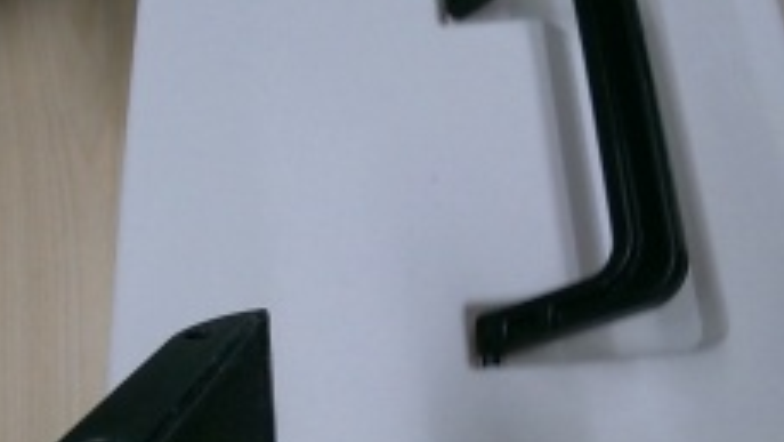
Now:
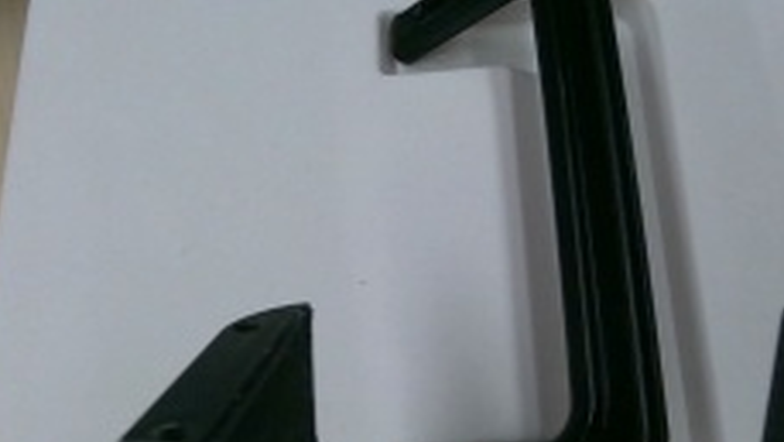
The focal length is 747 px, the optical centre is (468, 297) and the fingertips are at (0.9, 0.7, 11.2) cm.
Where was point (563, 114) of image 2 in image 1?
[598, 50]
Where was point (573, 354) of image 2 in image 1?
[613, 209]
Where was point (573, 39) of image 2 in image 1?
out of view
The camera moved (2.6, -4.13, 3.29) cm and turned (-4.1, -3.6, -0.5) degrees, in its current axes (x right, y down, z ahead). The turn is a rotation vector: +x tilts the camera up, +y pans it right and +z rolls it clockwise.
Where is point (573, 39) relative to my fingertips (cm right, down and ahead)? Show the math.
Same point in image 1: out of view, so can't triangulate
Depth by eye ≈ 13.5 cm
Right of the camera = (x - centre x) · depth / focal length = (573 - 468) · 13.5 / 747 = 1.9 cm
Down from the camera = (y - centre y) · depth / focal length = (39 - 297) · 13.5 / 747 = -4.7 cm
Offset = (right, down, depth) - fingertips = (1.9, -4.7, 13.5) - (0.9, 0.7, 11.2) = (1.0, -5.4, 2.3) cm
If I closed now, would that point be between the fingertips? no
